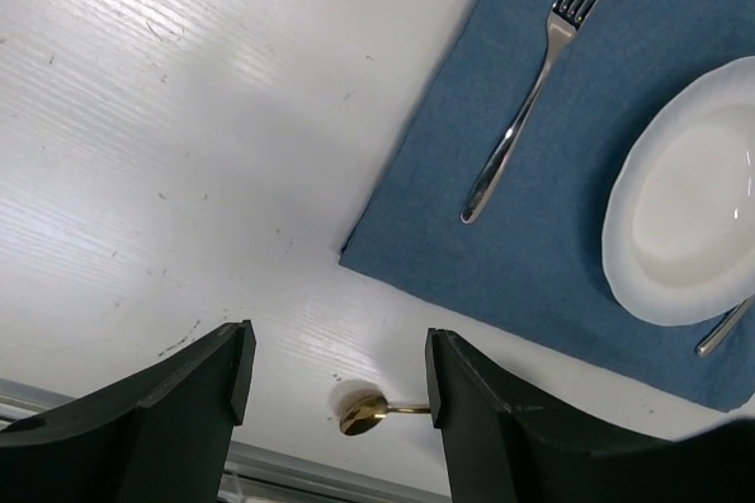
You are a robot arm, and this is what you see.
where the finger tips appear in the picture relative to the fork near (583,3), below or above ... below
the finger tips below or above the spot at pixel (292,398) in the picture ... above
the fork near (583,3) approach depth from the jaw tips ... 26.5 centimetres
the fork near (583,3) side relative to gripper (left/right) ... right
